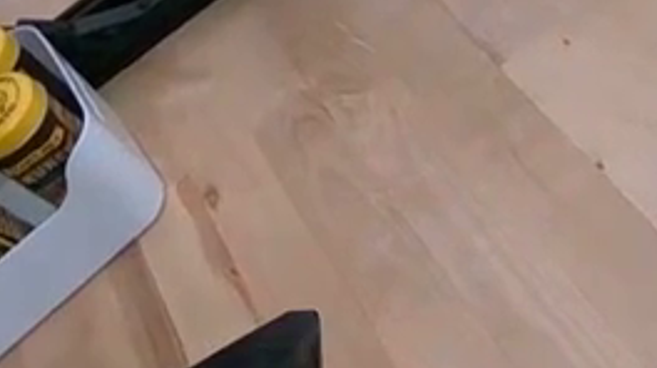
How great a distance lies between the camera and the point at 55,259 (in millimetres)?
494

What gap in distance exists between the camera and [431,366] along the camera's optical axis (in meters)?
0.38

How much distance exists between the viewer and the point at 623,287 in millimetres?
358

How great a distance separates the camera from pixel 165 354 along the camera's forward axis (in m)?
0.46

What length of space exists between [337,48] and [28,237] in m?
0.21

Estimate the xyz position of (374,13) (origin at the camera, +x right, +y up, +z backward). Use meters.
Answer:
(0.031, 0.109, -0.521)

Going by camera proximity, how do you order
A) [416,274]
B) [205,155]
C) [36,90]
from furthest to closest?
[205,155] > [36,90] > [416,274]

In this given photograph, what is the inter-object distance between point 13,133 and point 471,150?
24.2cm

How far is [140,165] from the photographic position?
0.51 metres

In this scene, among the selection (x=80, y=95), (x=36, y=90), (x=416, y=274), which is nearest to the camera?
(x=416, y=274)

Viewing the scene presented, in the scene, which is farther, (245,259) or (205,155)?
(205,155)

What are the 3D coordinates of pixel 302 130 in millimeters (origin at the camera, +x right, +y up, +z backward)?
(-14, 32, -499)

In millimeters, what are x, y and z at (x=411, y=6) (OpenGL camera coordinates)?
(54, 112, -510)

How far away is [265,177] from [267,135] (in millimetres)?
31

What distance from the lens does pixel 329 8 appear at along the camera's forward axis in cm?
54.3

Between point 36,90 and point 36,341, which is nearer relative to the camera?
point 36,90

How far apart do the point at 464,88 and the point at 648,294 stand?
6.50 inches

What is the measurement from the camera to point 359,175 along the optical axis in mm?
462

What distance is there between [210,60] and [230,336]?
20.9 centimetres

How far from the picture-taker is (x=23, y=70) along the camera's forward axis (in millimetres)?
498

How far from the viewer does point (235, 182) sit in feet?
1.65

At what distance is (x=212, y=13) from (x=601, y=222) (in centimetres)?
33.5

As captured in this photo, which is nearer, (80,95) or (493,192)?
(493,192)
